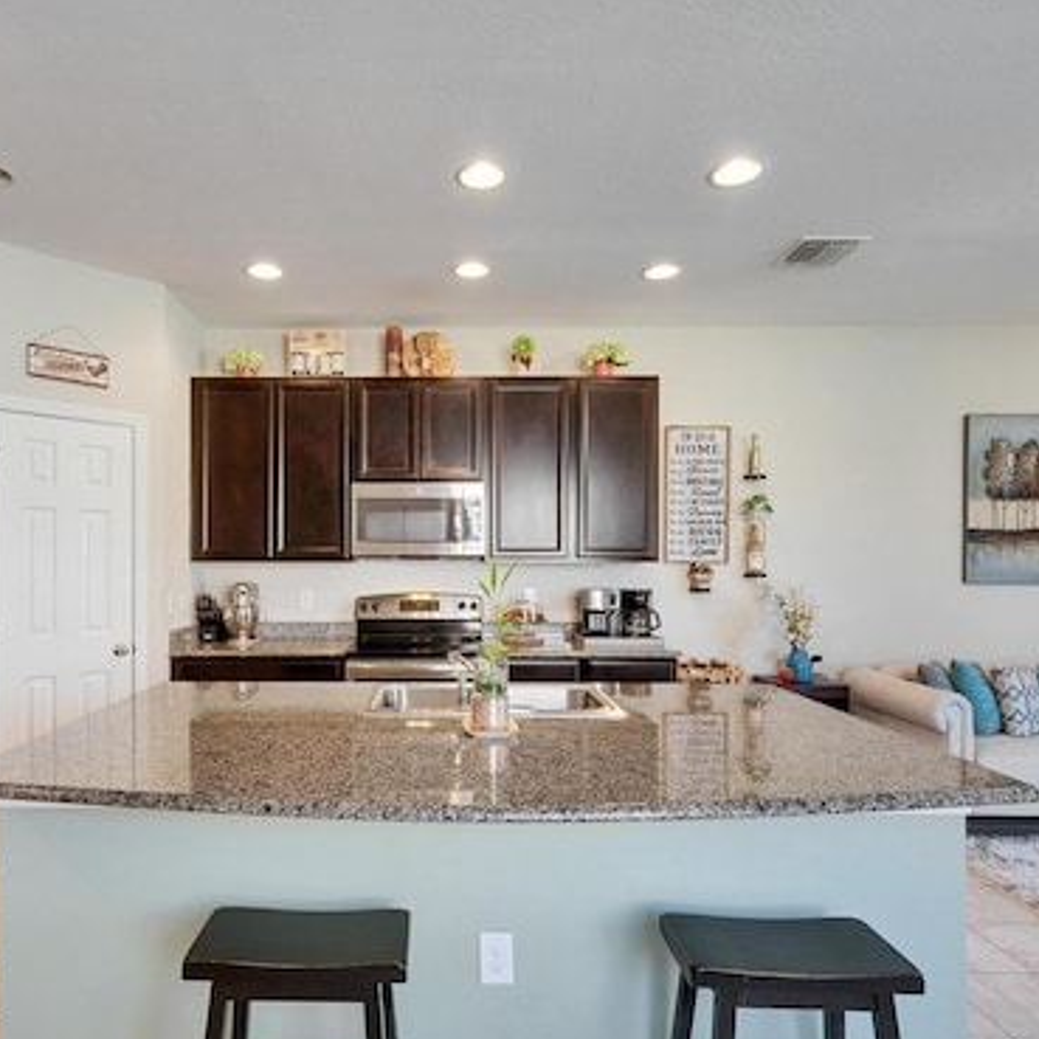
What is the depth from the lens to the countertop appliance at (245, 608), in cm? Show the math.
Edges: (244, 581), (244, 643)
Physical size parallel to the image plane ≈ 35.1 cm
Apparent size = 643 − 581 = 62 px
Focal length ≈ 820 px
Depth = focal length × physical size ÷ apparent size = 820 × 35.1 ÷ 62 = 464.2 cm
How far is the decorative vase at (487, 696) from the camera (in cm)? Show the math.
Edges: (489, 658), (489, 734)
Physical size parallel to the image plane ≈ 19.9 cm
Apparent size = 734 − 658 = 76 px
Depth = focal length × physical size ÷ apparent size = 820 × 19.9 ÷ 76 = 214.7 cm
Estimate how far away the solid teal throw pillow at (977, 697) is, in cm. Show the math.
Edges: (955, 658), (997, 734)
Physical size parallel to the image plane ≈ 43.2 cm
Apparent size = √((997 − 955)² + (734 − 658)²) = 87 px
Depth = focal length × physical size ÷ apparent size = 820 × 43.2 ÷ 87 = 407.2 cm
